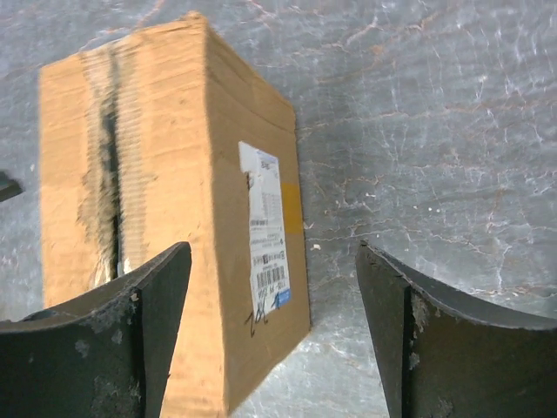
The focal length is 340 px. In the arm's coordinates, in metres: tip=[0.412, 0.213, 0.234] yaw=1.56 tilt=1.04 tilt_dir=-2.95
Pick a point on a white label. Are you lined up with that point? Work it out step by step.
White label: at (265, 230)
Where the gripper would land if it went straight down: (342, 251)
Error right in the picture ≈ -0.043 m
Error up in the picture ≈ 0.018 m
Picture right, in the arm's axes = (cos(yaw), sin(yaw)) = (cos(1.56), sin(1.56)) = (0.011, 1.000)
Picture up, in the arm's axes = (-sin(yaw), cos(yaw)) = (-1.000, 0.011)
Move = error right · picture right + error up · picture up = -0.043 · (0.011, 1.000) + 0.018 · (-1.000, 0.011) = (-0.018, -0.043) m
New position = tip + move = (0.412, 0.213) + (-0.018, -0.043) = (0.394, 0.170) m
Distance to move = √((-0.018)² + (-0.043)²) = 0.047 m
Lined up (within 0.02 m)? 0.047 ≥ 0.02, so no
